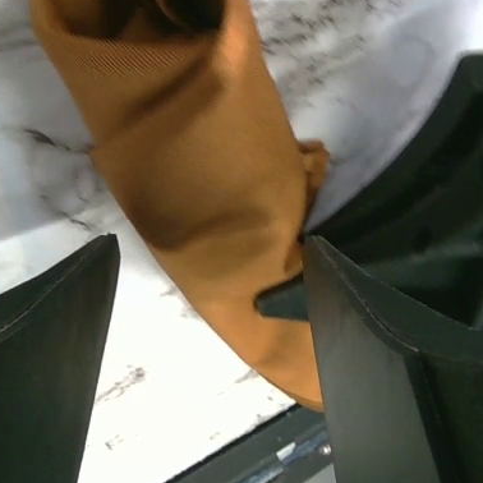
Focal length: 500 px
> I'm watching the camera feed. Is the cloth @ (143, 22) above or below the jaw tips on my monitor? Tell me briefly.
In the image, the cloth @ (143, 22) is above the jaw tips.
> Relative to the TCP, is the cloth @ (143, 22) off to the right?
No
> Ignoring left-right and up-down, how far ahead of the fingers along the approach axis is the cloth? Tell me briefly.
Around 35 mm to go.
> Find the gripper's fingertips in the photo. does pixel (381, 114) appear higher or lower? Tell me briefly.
In the photo, pixel (381, 114) appears higher than the gripper's fingertips.
